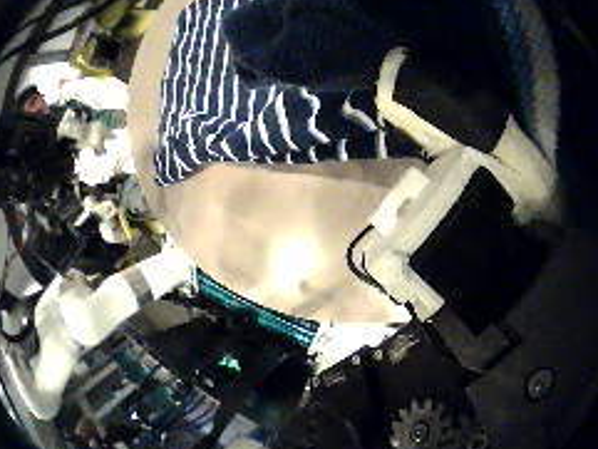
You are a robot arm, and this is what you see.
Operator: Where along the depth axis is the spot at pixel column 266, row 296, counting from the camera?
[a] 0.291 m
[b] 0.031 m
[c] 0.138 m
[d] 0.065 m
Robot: [a] 0.291 m
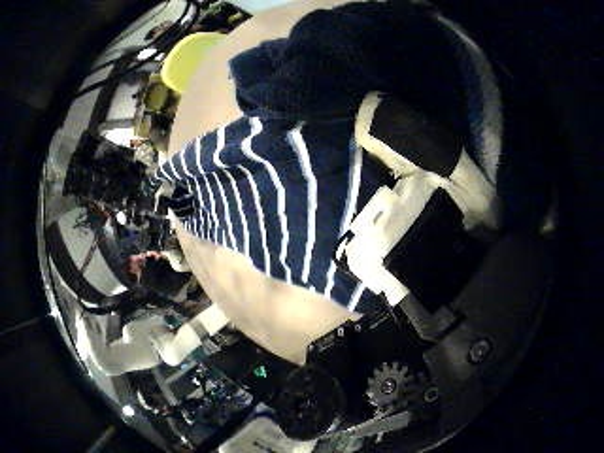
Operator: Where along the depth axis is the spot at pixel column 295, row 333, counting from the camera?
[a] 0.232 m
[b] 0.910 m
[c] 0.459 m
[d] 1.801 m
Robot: [a] 0.232 m
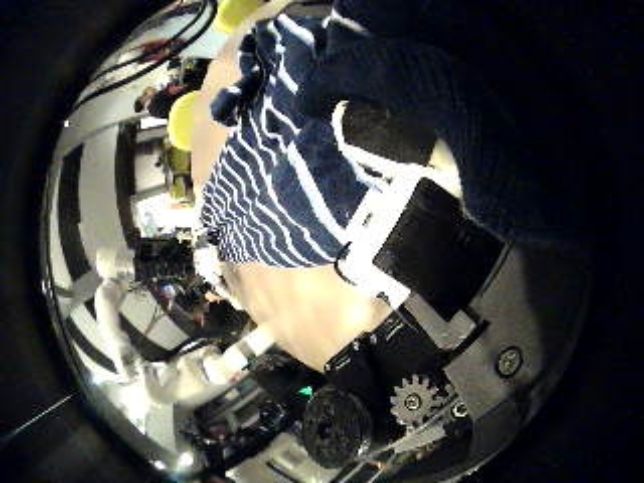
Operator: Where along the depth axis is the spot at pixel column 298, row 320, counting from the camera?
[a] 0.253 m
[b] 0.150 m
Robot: [a] 0.253 m
